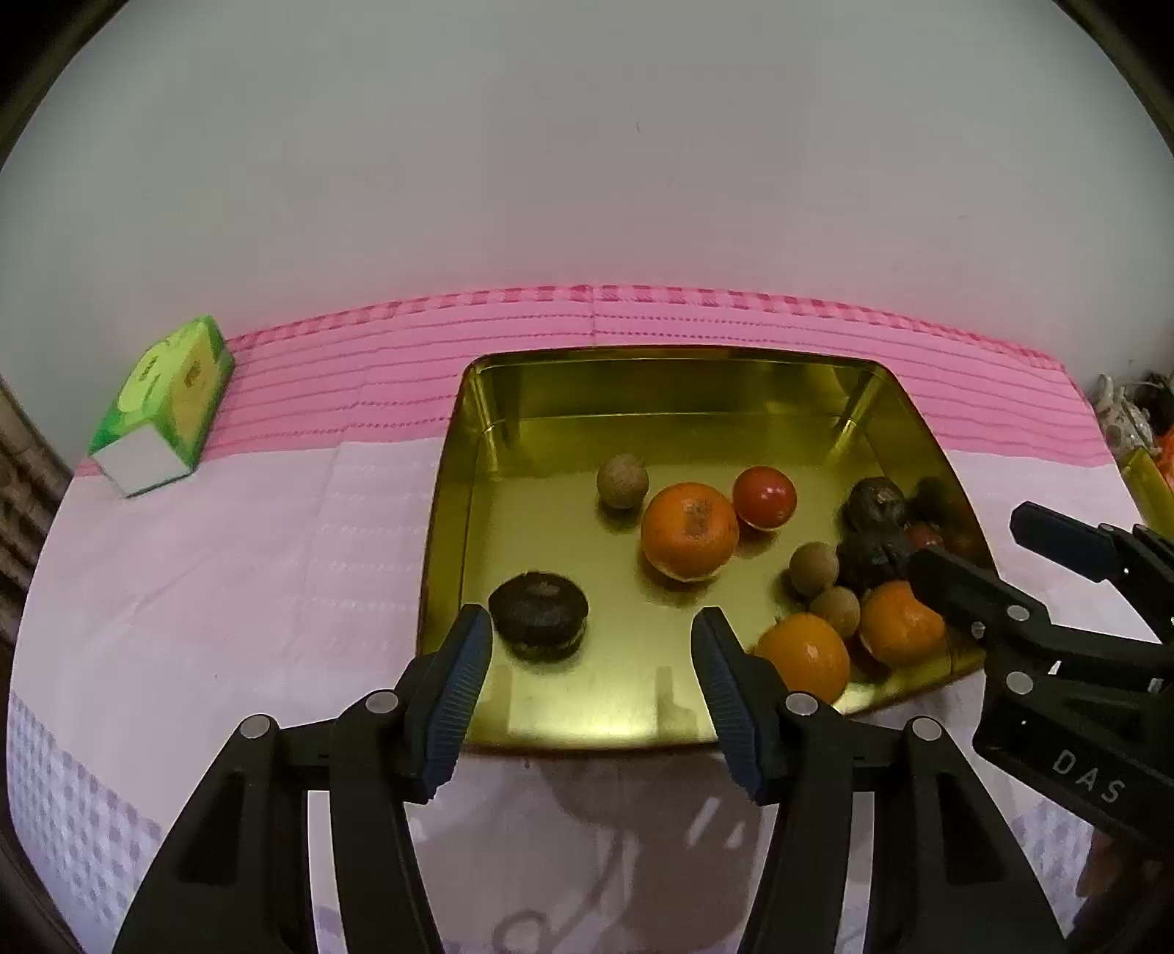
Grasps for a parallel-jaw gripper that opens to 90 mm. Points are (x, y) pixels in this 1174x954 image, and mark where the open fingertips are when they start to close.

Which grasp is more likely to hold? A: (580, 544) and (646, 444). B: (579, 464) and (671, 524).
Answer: A

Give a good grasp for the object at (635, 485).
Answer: [[563, 531], [671, 459]]

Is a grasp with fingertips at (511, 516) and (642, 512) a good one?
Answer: No

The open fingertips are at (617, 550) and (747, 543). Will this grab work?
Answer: Yes

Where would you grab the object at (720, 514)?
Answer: [[619, 522], [751, 570]]

